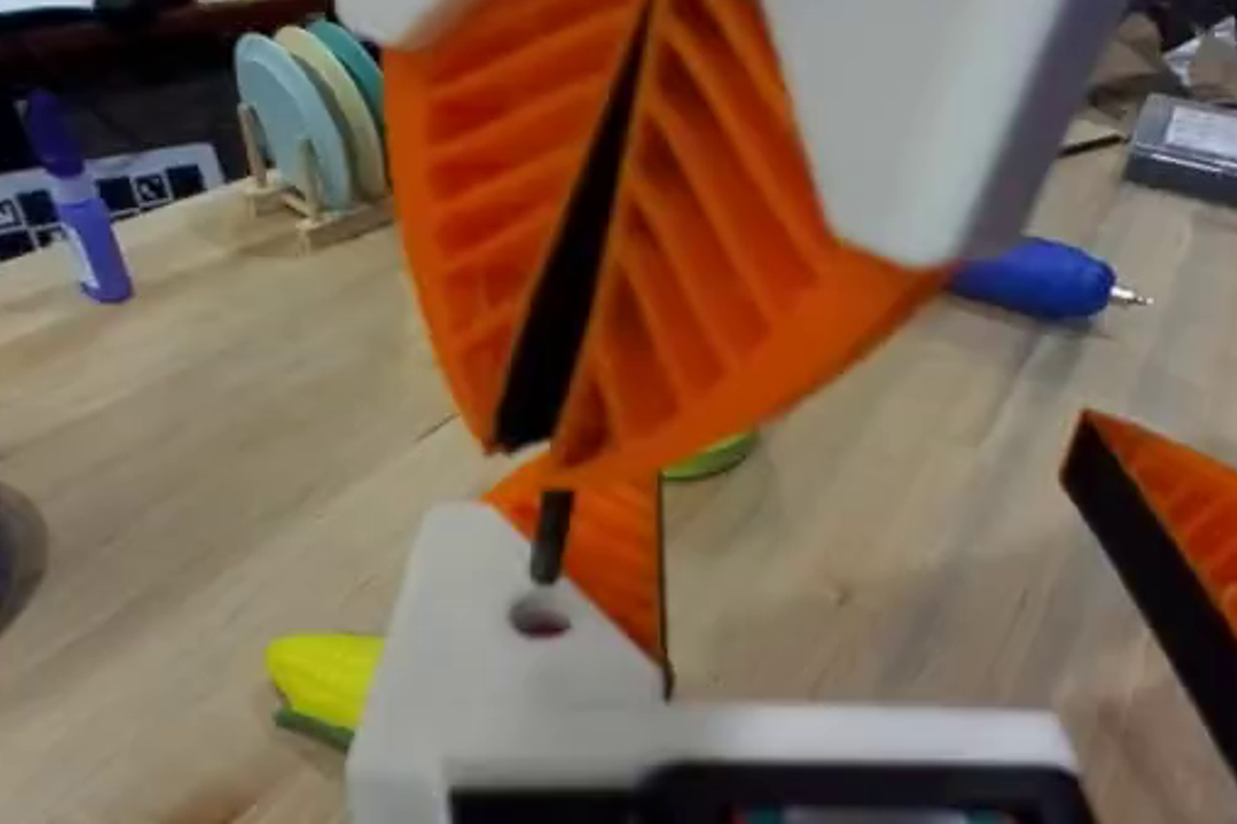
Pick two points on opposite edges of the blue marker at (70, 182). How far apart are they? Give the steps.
Actual size ~ 11.7 cm
Endpoints: (39, 92), (113, 302)
Size in pixels = sqrt((113 - 39)**2 + (302 - 92)**2) = 223 px
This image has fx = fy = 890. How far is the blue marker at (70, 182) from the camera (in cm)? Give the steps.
Distance from the camera = focal length * actual size / size in pixels = 890 * 11.7 / 223 = 46.7 cm
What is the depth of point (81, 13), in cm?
125.4
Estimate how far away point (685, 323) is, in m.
0.12
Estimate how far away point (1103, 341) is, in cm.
55.4
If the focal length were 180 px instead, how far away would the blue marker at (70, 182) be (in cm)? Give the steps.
Distance from the camera = focal length * actual size / size in pixels = 180 * 11.7 / 223 = 9.4 cm
